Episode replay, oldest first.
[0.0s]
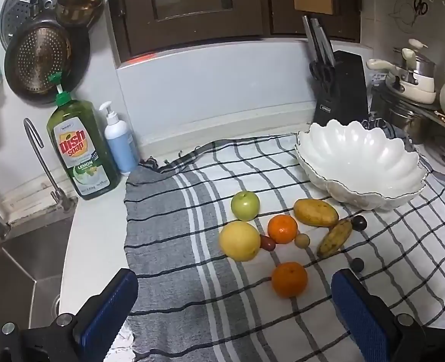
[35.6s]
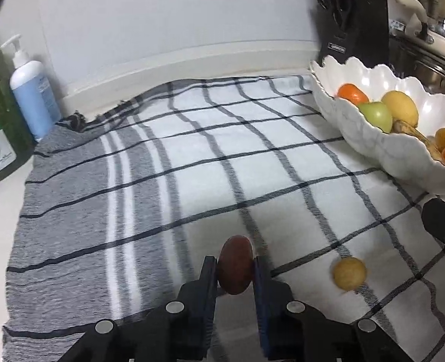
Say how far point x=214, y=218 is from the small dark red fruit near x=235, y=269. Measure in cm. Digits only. 7.3
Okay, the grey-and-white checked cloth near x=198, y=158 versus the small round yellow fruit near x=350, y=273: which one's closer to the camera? small round yellow fruit
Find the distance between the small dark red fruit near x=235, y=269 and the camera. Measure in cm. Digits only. 10.9
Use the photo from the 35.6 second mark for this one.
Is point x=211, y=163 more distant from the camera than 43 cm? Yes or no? No
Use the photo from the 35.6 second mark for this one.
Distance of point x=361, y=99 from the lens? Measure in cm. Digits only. 24.2
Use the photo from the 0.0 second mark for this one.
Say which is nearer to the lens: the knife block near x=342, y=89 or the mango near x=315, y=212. mango
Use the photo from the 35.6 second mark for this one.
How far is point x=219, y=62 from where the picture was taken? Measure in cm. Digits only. 39.3
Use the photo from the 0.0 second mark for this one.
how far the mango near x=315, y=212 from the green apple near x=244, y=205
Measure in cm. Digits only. 11.3
